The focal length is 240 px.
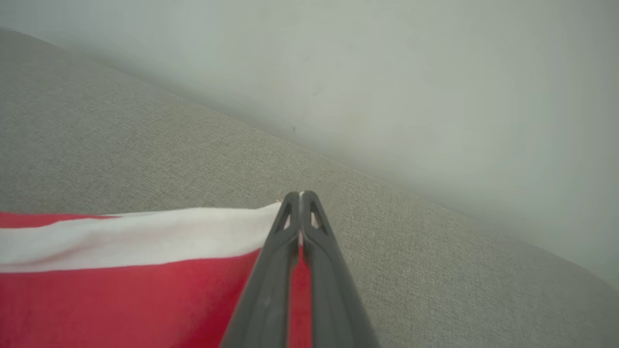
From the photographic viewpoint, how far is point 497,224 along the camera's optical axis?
403 mm

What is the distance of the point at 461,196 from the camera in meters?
0.392

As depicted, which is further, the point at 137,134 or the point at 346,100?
the point at 346,100

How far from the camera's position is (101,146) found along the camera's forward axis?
22.8 cm

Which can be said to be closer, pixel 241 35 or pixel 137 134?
pixel 137 134

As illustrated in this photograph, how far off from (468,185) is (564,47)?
20.4 centimetres

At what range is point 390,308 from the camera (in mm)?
182

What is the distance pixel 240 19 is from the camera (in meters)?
0.320

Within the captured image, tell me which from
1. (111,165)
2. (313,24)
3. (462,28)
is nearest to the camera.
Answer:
(111,165)

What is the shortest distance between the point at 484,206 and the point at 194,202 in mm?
434

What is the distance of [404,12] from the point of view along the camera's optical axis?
25.1cm

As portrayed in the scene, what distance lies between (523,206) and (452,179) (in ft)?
0.379

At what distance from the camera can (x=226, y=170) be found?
23.7cm

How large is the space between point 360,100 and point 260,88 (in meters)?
0.165

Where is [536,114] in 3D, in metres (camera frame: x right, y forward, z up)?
(0.270, 0.270, 0.094)

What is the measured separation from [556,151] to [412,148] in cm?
17.5

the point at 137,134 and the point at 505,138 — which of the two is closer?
the point at 137,134

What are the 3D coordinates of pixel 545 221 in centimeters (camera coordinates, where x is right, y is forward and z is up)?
(37.8, 36.4, -4.5)

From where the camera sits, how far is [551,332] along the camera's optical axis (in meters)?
0.193

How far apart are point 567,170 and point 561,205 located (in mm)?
69

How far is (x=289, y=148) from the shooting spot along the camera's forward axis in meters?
0.273

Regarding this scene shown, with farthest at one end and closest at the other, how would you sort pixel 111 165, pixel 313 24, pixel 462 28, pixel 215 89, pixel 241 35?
pixel 215 89 > pixel 241 35 > pixel 313 24 > pixel 462 28 > pixel 111 165

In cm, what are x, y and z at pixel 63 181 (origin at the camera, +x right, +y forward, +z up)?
(-21.7, 20.0, 1.1)
